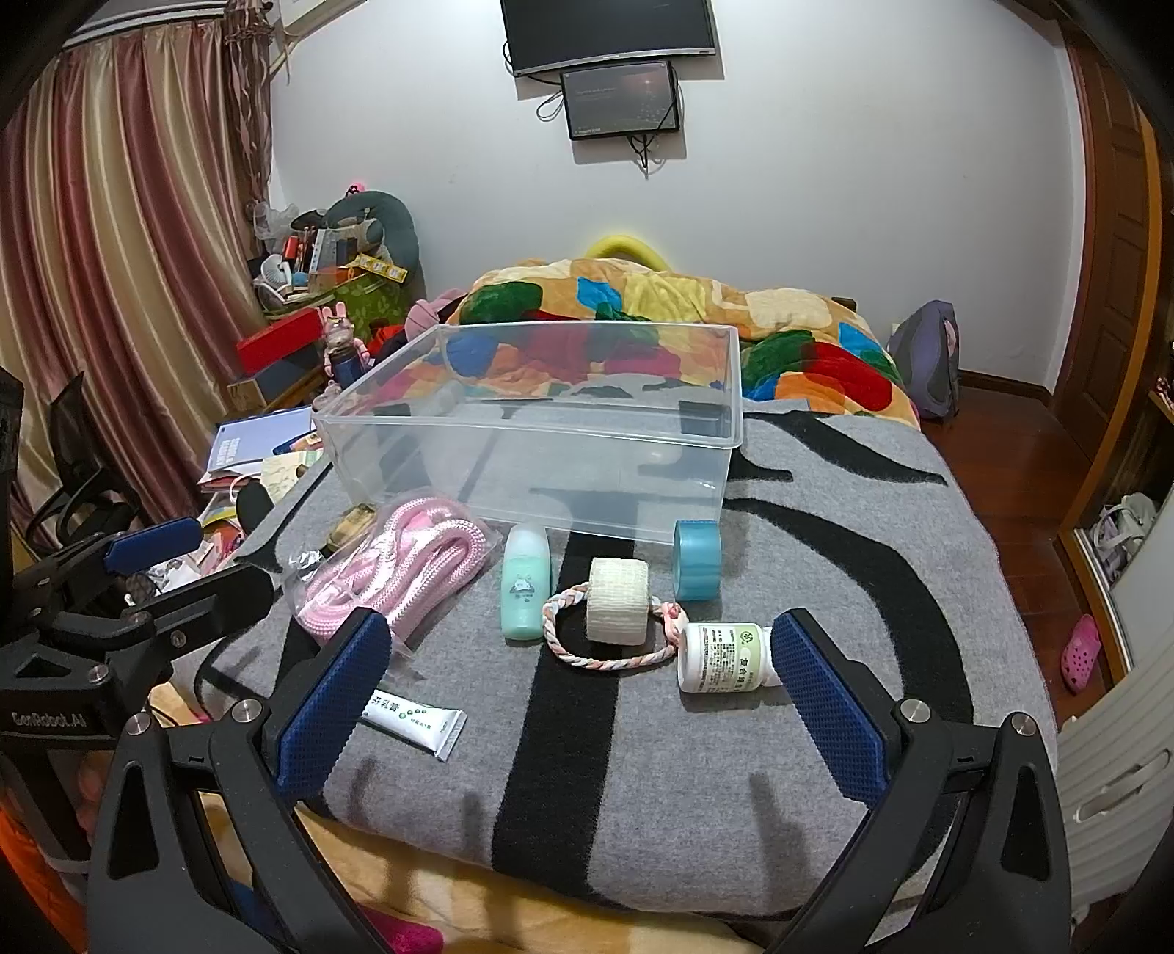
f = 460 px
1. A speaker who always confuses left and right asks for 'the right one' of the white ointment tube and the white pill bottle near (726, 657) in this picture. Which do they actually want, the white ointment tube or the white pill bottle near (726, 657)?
the white ointment tube
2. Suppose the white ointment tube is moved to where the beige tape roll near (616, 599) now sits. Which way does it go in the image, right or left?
right
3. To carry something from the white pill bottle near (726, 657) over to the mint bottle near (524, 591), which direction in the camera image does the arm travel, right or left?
left
